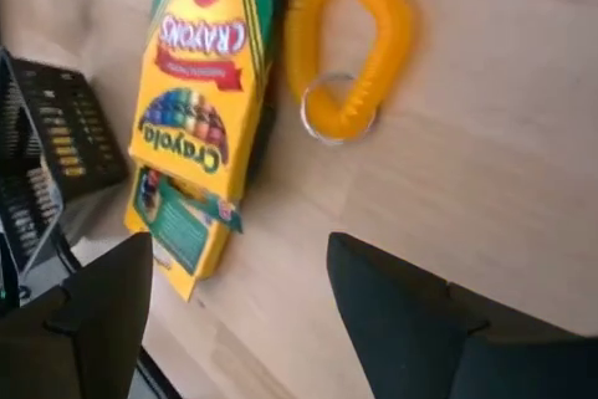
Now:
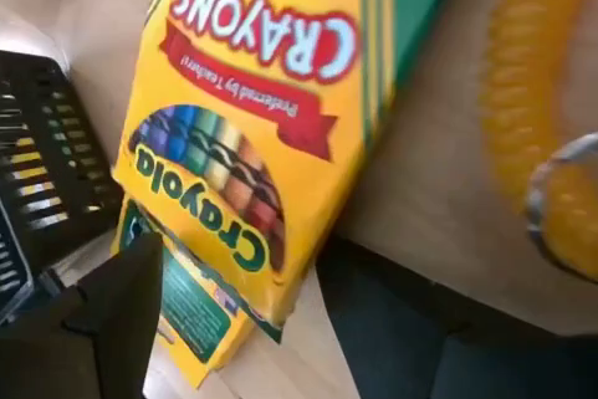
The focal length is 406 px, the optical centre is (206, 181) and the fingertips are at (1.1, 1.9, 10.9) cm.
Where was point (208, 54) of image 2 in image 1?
[180, 57]
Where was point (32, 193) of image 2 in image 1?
[67, 164]
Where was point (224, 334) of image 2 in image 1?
[205, 243]
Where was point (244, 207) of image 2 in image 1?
[205, 136]
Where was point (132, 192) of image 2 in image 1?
[142, 156]
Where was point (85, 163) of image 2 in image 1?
[98, 139]
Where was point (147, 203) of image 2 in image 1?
[152, 159]
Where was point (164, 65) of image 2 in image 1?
[157, 71]
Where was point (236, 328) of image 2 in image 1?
[212, 234]
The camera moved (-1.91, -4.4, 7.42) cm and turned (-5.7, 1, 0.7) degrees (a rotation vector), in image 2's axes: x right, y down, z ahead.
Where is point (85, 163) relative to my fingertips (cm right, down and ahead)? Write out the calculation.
In image 1: (98, 139)
Lens distortion: small
Without the rotation = (98, 139) rotated by (5.7, -1, -0.7) degrees = (88, 99)
Shift in y = 99 - 163 = -64 px
Pixels from centre = 99 - 181 = -82 px
Depth = (focal length · move down - pixels from centre · move ahead) / shift = (406 · (-4.4) - (-82) · 7.42) / (-64) = (-1786.4 - (-608.44)) / (-64) = -1177.96 / (-64) = 18.4 cm
Right of the camera = (x - centre x) · depth / focal length = (85 - 206) · 18.4 / 406 = -5.5 cm
Down from the camera = (y - centre y) · depth / focal length = (163 - 181) · 18.4 / 406 = -0.8 cm
From the fingertips = (right, down, depth) - fingertips = (-5.5, -0.8, 18.4) - (1.1, 1.9, 10.9) = (-6.6, -2.7, 7.5) cm
Between the fingers? no
